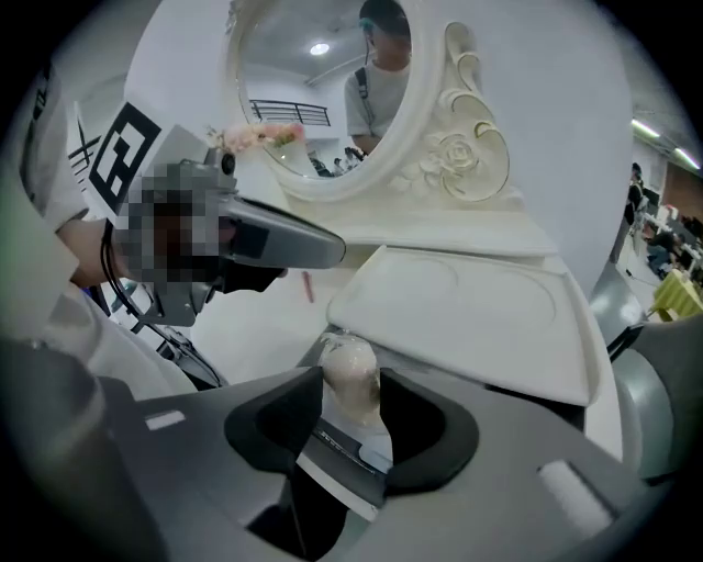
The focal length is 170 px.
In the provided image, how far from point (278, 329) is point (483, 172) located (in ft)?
1.441

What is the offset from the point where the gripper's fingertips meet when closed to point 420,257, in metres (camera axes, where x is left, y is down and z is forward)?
(-0.096, -0.087, 0.097)

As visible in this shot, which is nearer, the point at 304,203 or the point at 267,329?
the point at 267,329

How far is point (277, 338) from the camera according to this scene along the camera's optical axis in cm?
26.2

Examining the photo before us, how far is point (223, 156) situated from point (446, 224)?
0.923ft

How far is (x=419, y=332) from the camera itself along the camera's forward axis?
0.128 meters

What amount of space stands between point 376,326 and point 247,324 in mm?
301

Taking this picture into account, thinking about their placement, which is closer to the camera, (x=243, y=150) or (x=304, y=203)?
(x=243, y=150)

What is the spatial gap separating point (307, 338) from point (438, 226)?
10.48 inches

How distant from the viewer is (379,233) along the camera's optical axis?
264 mm

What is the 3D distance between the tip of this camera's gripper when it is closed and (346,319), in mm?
53

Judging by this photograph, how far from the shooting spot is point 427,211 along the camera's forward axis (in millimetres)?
286

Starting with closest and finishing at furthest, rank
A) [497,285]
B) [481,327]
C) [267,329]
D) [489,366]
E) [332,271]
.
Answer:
[489,366] → [481,327] → [497,285] → [267,329] → [332,271]

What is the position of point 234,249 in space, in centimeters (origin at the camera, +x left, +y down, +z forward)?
(6.5, -1.9, 8.1)

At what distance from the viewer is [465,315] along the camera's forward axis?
0.410ft

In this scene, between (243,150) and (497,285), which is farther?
(243,150)

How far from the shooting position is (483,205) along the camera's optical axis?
0.228 metres

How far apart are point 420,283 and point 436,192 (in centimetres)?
20.5

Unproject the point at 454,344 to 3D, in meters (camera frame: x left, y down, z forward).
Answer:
(-0.078, 0.046, 0.110)

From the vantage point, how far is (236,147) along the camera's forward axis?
0.852 ft

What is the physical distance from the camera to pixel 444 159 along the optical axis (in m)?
0.212

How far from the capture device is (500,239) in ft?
0.540

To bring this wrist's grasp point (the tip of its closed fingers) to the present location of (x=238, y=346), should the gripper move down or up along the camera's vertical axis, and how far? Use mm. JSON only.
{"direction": "down", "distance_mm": 66}

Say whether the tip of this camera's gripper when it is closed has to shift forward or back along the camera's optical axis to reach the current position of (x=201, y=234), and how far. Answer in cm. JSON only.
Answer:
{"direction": "back", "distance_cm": 3.8}

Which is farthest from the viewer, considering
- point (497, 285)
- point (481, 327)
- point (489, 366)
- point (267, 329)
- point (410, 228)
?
point (267, 329)

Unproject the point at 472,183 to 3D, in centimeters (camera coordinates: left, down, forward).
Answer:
(-20.3, -16.8, 21.6)

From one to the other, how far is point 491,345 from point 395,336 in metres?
0.075
